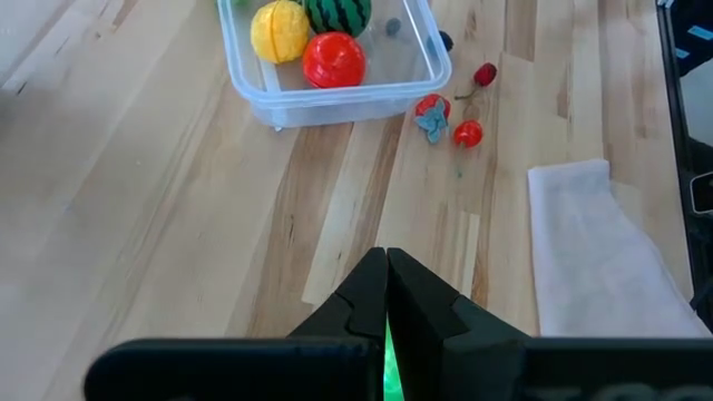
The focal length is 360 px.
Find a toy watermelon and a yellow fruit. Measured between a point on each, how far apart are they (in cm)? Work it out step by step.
Toy watermelon: at (328, 17), depth ≈ 30.9 cm
Yellow fruit: at (281, 22), depth ≈ 30.4 cm
Offset across the image ≈ 4.0 cm
Depth offset = 30.9 - 30.4 = 0.5 cm
Total distance = √(offset across the image² + depth offset²) = √(4.0² + 0.5²) = 4.0 cm
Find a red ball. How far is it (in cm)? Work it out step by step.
Position in the image: (332, 59)
Edges: (303, 60), (365, 60)
Span in the image = 365 - 303 = 62 px
Real span ≈ 5.4 cm
Distance = focal length · real span / span in the image = 360 · 5.4 / 62 = 31.4 cm
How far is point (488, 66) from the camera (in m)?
0.363
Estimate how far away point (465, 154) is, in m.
0.340
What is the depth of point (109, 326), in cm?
23.0
